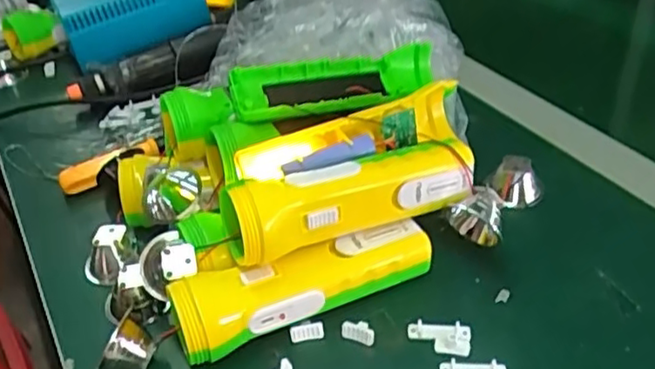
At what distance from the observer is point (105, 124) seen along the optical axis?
2.049 feet

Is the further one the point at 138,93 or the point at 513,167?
the point at 138,93

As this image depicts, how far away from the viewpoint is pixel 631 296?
1.341ft

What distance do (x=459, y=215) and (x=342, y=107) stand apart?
0.114m

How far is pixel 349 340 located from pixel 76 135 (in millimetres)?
368

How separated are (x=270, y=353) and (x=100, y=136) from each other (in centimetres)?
31.1

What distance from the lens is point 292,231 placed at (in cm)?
38.7

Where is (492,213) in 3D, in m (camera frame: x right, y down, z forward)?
(0.106, 0.019, 0.420)

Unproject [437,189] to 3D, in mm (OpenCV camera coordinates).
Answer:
(71, 3, 421)

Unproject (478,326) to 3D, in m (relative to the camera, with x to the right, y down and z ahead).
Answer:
(0.093, 0.087, 0.400)

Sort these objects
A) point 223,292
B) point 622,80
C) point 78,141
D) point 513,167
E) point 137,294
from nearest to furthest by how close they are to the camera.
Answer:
1. point 223,292
2. point 137,294
3. point 513,167
4. point 78,141
5. point 622,80

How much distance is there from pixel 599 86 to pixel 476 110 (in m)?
0.667

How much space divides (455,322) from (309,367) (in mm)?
92

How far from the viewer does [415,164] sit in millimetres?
420

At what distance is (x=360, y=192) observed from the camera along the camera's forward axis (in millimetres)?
399

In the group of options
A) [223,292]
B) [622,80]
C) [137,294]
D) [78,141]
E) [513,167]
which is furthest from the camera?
[622,80]

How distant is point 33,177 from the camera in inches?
21.79

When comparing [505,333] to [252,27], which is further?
[252,27]

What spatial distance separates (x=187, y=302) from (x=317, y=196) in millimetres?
98

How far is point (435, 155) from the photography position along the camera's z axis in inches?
16.69

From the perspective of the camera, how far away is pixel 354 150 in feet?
1.384

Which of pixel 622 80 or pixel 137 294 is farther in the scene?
pixel 622 80

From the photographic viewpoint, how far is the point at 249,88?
0.474 m
